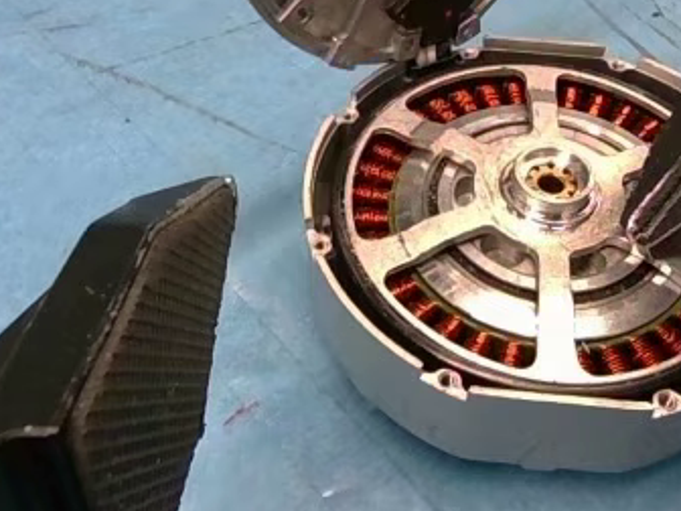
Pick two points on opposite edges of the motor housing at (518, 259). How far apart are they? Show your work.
Physical span: about 8.6 cm
Edge pixels: (464, 49), (572, 469)
Span in pixels = sqrt((572 - 464)^2 + (469 - 49)^2) = 434 px
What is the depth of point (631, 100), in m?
0.166
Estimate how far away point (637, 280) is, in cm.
13.9
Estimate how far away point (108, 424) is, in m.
0.066
